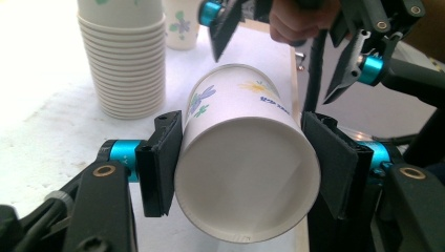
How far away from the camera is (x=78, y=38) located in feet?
1.13

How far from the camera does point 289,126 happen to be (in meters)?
0.07

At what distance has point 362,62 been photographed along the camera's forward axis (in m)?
0.12

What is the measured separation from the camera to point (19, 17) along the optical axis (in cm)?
36.1

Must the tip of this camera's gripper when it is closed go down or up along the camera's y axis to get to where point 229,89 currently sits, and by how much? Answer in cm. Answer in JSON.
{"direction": "up", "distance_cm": 2.3}

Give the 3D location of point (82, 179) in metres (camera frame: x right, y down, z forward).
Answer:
(-0.039, 0.015, 0.063)

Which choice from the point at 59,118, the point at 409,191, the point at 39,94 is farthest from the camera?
the point at 39,94

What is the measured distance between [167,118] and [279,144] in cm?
4.7

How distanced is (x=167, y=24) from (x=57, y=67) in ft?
0.51

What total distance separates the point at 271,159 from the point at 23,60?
1.146ft

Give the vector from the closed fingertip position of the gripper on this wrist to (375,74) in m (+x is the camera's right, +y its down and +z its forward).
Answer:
(0.075, -0.035, 0.011)

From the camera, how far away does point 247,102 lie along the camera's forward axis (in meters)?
0.08

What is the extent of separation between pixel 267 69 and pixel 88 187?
0.34m

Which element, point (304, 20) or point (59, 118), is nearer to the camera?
point (304, 20)

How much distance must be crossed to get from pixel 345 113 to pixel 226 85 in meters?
1.33

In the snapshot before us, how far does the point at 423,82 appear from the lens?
32.3cm

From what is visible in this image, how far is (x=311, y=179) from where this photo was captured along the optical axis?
0.08 m

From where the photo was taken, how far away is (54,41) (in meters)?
0.33

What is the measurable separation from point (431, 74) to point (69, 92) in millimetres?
490

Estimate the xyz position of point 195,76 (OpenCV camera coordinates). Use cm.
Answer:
(-3.8, -7.0, 32.0)

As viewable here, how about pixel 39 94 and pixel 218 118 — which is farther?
pixel 39 94

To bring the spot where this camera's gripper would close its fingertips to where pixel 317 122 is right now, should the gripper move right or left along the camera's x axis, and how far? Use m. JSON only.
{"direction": "right", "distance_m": 0.029}

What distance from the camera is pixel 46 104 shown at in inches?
9.29

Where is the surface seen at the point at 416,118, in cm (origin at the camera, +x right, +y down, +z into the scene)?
(113.1, -3.9, 132.0)

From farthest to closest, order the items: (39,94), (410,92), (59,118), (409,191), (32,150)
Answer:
(410,92) → (39,94) → (59,118) → (32,150) → (409,191)

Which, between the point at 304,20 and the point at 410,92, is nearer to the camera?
the point at 304,20

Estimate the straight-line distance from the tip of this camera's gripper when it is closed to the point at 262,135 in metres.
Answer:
0.04
